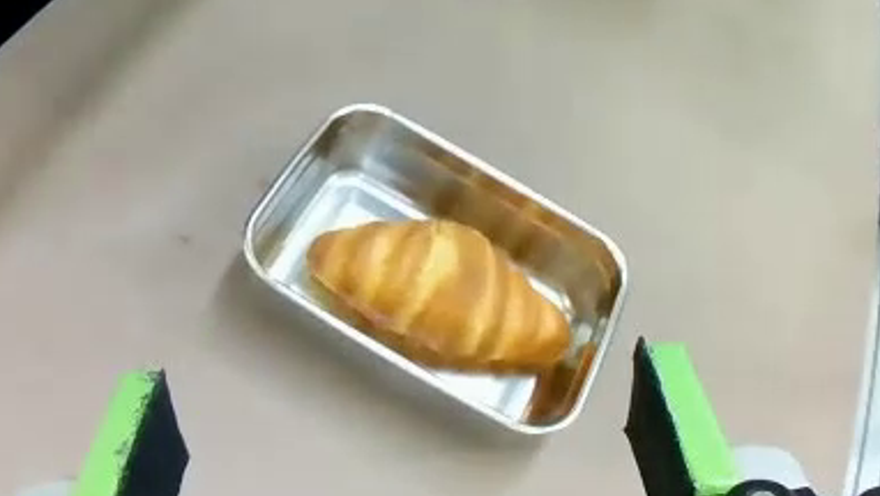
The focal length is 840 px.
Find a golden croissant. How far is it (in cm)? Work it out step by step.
Location: (427, 287)
Edge pixels: (343, 231), (554, 363)
Apparent size = sqrt((554 - 343)^2 + (363 - 231)^2) = 249 px
Real size: about 13.6 cm
Distance = focal length * real size / apparent size = 840 * 13.6 / 249 = 45.9 cm
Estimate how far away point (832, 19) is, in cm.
74.2
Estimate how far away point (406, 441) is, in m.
0.409
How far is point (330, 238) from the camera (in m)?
0.443
